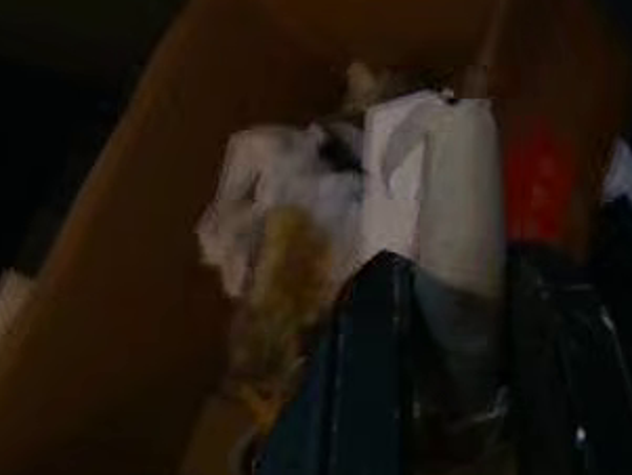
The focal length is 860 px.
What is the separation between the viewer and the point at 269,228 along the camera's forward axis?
1.582 ft

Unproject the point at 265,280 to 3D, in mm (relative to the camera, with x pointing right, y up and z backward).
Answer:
(-26, -24, -483)

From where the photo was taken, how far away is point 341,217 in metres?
0.486

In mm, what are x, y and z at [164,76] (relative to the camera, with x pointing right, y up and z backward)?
(-105, 113, -606)

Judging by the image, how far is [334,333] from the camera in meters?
0.083

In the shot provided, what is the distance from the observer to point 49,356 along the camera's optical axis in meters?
0.559

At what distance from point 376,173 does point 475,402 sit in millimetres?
400

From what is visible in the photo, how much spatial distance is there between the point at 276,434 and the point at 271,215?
1.335 feet

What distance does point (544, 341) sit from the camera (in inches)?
3.21

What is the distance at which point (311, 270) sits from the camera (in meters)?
0.484

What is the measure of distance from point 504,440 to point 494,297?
0.016 metres

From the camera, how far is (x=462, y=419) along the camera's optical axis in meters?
0.096

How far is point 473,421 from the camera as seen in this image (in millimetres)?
96

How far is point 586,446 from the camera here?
0.225 feet

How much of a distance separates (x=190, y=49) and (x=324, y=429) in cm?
57.6

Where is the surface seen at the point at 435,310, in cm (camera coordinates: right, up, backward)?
(1.3, -0.8, -9.5)
